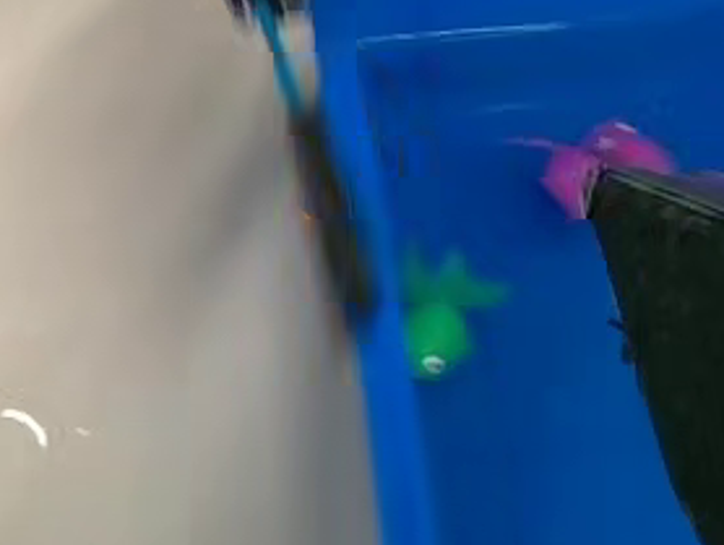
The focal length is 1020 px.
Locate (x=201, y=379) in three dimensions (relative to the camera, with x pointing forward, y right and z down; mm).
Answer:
(284, -45, 30)

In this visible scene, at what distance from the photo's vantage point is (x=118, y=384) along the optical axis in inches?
11.23

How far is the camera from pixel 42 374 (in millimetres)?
287

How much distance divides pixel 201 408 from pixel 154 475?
0.88 inches

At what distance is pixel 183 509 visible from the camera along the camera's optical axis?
10.35 inches

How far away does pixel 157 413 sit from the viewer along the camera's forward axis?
279mm

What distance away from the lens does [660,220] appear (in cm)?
9.2

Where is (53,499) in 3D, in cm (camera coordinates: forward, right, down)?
(26.5, -8.1, 6.0)

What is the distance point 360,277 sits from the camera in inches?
8.50

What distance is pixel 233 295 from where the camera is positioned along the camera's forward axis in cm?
30.0

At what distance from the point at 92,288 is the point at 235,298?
4.5 centimetres

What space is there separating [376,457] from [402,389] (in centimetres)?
1.5

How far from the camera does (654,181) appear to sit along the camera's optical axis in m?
0.097

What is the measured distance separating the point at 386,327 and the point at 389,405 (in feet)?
0.054

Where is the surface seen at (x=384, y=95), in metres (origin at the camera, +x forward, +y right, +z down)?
(0.290, 0.006, -0.050)

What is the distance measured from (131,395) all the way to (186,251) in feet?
0.166

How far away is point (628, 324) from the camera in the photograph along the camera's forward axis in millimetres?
101
